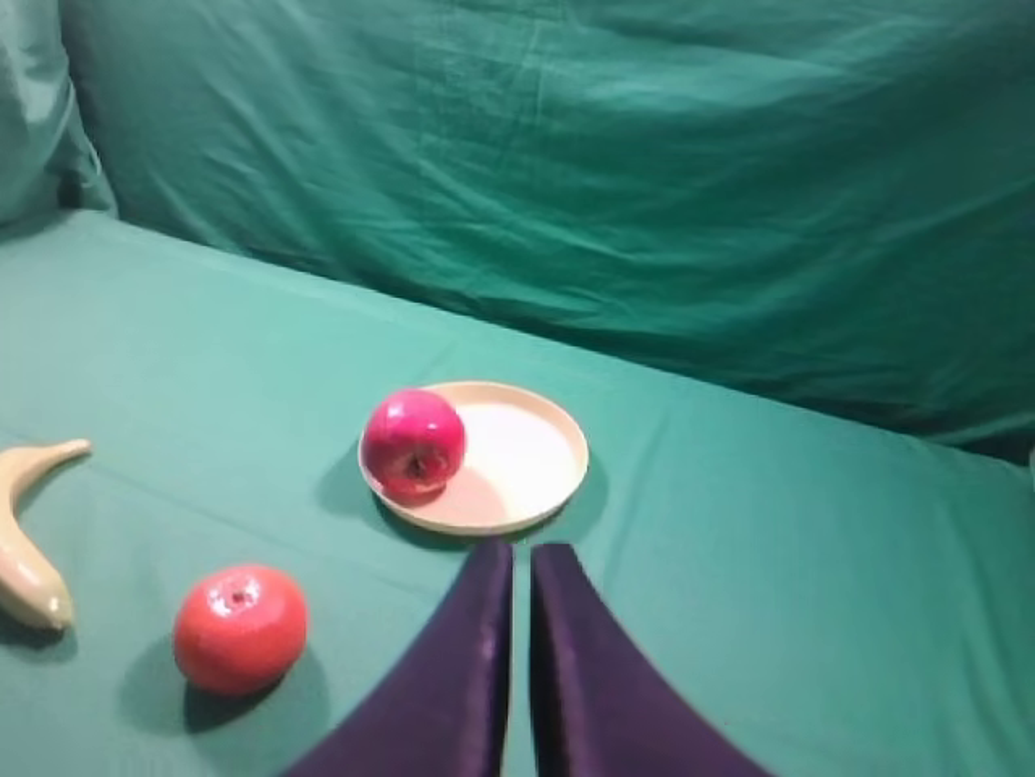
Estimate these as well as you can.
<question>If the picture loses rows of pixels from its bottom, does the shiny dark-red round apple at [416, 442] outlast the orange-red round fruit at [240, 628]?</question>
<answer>yes</answer>
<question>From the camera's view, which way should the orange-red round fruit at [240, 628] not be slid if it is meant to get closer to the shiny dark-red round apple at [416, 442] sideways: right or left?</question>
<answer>left</answer>
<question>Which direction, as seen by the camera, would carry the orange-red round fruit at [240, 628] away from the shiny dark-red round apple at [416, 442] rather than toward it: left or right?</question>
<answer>left</answer>
